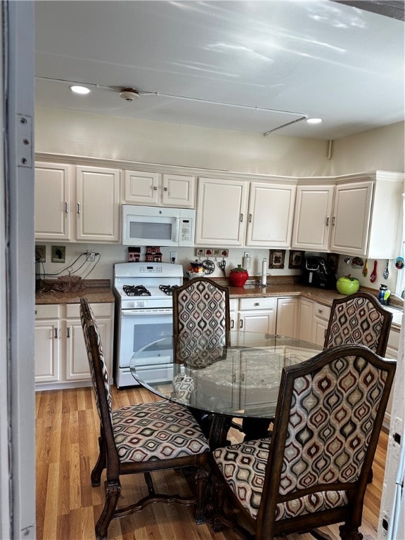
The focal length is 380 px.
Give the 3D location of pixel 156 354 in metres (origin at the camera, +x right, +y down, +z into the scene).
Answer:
(-0.30, 0.55, 2.47)

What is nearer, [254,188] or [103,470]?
[103,470]

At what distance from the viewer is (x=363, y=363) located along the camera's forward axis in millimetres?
1352

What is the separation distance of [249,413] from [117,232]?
227 centimetres

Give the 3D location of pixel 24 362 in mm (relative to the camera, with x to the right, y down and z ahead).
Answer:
(-324, 169, 690)

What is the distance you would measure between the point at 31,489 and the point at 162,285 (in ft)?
10.3

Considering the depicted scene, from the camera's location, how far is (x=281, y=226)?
4070mm

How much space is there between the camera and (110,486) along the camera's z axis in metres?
1.75

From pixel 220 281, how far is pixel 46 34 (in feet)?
9.07

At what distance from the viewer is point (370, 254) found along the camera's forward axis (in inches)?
135

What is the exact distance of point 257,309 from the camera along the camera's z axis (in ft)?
12.7

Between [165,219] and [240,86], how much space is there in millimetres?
1403

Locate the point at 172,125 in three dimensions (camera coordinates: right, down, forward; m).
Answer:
(-0.30, -1.47, 3.85)

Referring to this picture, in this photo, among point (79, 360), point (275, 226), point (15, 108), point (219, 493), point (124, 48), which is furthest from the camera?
point (275, 226)

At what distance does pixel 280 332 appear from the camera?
3998 mm

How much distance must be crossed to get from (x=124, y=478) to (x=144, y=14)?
2540 millimetres

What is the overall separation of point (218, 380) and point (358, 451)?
2.74ft

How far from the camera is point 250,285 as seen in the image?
4.26m

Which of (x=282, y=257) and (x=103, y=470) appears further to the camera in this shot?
(x=282, y=257)

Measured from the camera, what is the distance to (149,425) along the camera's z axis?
1.96 meters

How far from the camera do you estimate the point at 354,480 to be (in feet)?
4.96

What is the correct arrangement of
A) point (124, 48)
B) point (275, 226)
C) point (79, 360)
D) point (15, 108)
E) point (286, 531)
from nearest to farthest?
point (15, 108) → point (286, 531) → point (124, 48) → point (79, 360) → point (275, 226)

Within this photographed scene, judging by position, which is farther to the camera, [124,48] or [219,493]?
[124,48]
